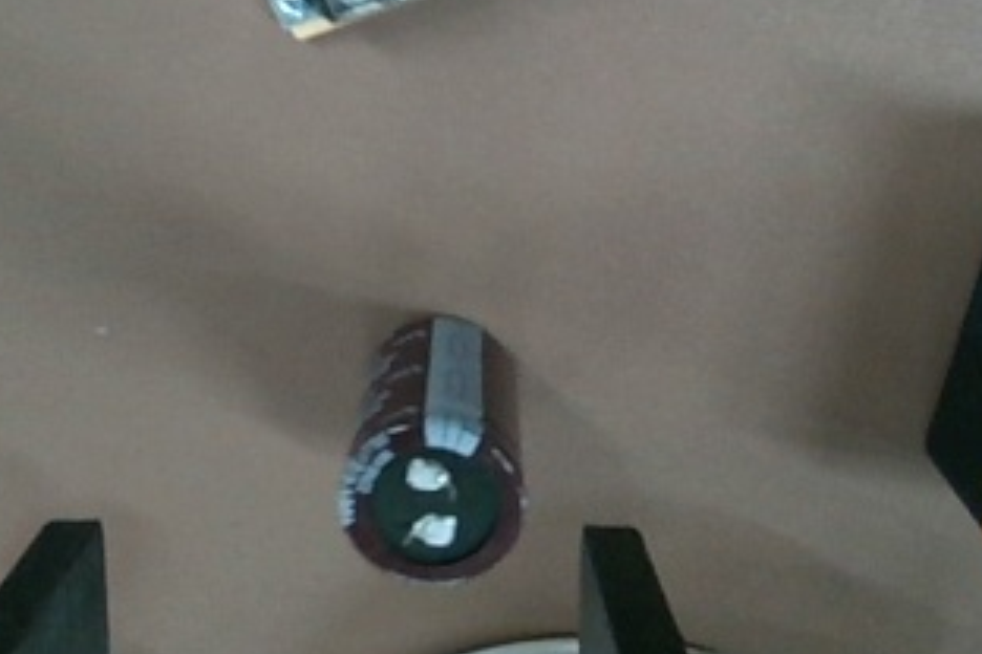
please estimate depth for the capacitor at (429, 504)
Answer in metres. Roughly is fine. 0.19 m
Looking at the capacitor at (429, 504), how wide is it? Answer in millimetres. 26 mm
